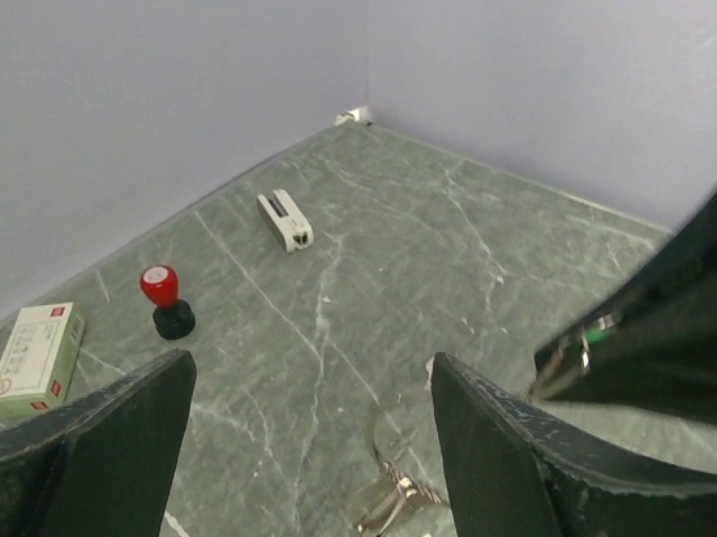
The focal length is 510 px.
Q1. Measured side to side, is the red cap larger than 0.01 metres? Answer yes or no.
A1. yes

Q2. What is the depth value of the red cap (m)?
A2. ~0.484 metres

